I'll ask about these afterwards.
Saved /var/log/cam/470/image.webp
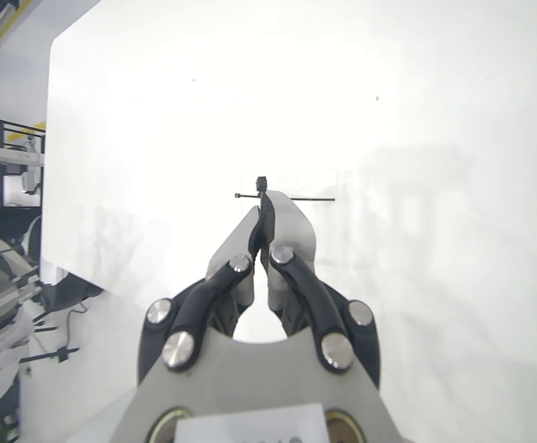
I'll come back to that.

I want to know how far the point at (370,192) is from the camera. about 0.178 meters
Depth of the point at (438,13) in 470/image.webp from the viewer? about 0.143 meters
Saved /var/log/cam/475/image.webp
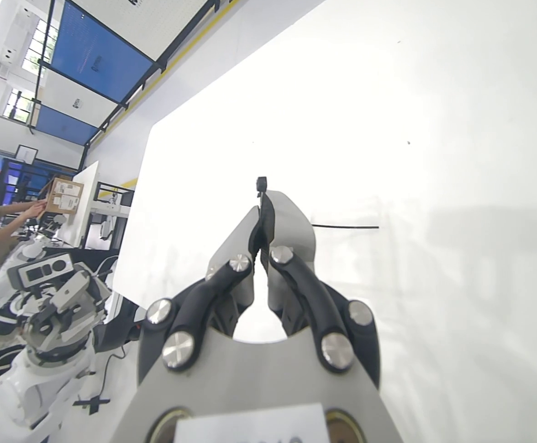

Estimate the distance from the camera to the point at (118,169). about 2.988 meters
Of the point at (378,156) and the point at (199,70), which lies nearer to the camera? the point at (378,156)
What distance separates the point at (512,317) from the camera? about 0.152 meters
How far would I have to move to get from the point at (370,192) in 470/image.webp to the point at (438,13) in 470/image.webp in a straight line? about 0.150 meters
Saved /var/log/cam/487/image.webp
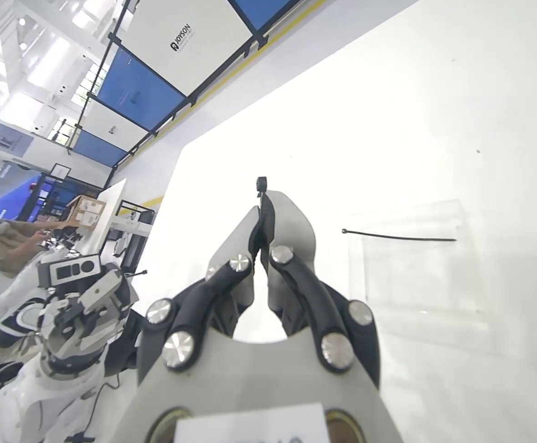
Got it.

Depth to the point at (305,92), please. about 0.419 meters
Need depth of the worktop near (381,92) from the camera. about 0.292 meters
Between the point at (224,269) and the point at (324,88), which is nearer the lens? the point at (224,269)
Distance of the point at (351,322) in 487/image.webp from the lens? about 0.070 meters
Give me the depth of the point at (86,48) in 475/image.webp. about 2.315 meters
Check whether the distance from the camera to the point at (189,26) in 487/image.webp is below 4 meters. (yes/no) yes
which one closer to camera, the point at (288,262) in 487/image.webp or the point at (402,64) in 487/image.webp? the point at (288,262) in 487/image.webp
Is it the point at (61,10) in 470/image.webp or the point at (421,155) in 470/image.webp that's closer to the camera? the point at (421,155) in 470/image.webp
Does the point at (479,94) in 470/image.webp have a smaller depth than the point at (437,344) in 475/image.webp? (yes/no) yes
